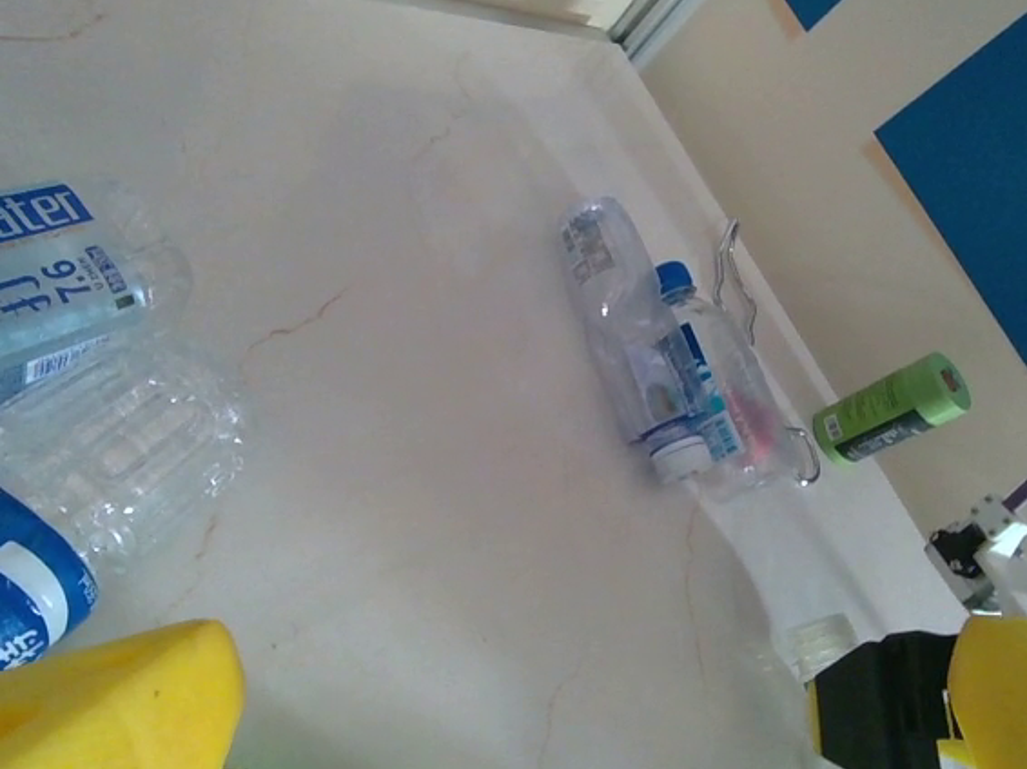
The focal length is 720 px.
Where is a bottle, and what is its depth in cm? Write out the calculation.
Location: (643, 356)
Endpoints: (584, 204), (688, 475)
Apparent span = √((688 - 584)² + (475 - 204)²) = 290 px
Physical span ≈ 18.3 cm
Distance from the camera = focal length · physical span / apparent span = 720 · 18.3 / 290 = 45.4 cm
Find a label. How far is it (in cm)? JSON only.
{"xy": [46, 581], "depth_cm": 18.8}
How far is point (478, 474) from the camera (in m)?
0.359
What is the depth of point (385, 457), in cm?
33.1
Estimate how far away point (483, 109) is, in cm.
50.2
